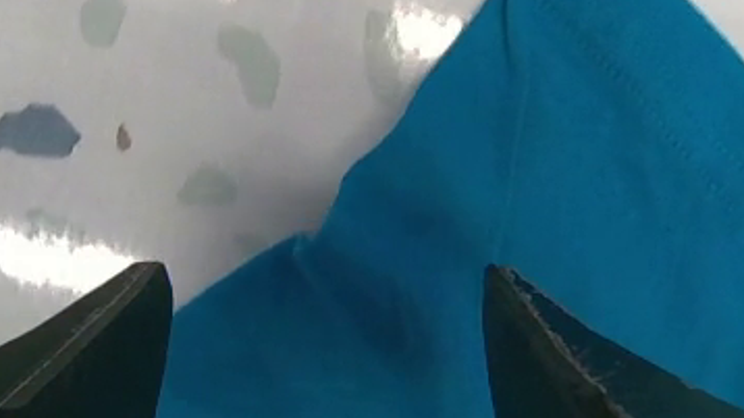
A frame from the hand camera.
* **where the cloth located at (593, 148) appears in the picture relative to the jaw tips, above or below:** Above.
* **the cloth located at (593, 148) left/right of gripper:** Right.
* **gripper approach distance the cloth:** 0.034 m.
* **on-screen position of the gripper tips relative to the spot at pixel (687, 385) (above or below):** Above.
